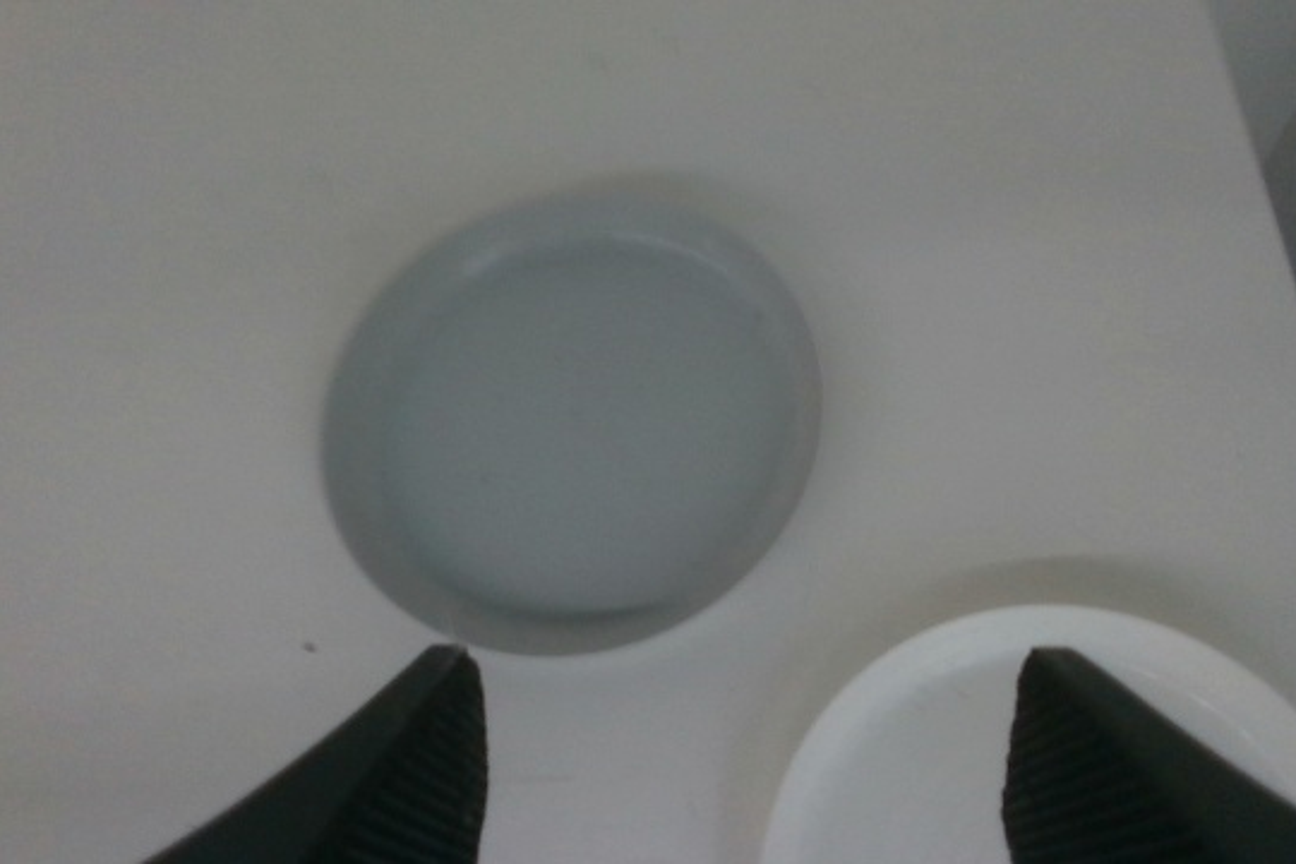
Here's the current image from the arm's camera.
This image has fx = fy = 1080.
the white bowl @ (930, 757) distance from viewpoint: 36 centimeters
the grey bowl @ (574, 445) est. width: 19 centimeters
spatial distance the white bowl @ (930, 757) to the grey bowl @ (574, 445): 17 centimeters
